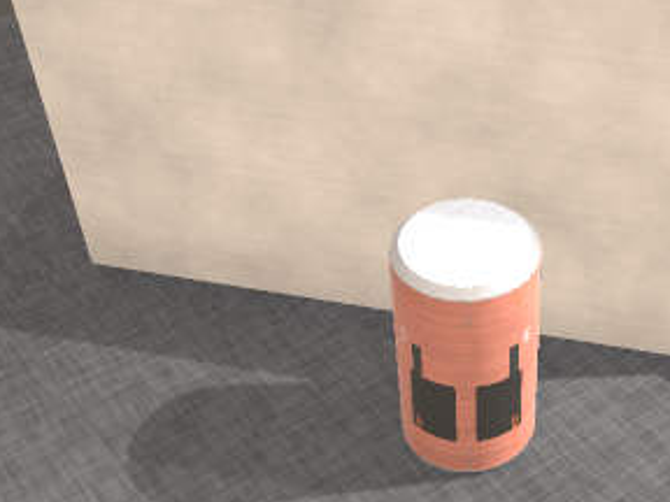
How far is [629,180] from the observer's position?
54.2cm

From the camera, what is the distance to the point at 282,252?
650mm

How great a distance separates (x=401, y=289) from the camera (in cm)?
50.3

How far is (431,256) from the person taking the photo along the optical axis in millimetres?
501

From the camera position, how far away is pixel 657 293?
0.583 meters

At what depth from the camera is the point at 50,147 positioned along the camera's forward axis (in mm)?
793

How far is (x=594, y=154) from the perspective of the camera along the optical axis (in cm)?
54.0

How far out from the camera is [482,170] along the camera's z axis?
1.864 ft

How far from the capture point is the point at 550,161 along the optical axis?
551mm
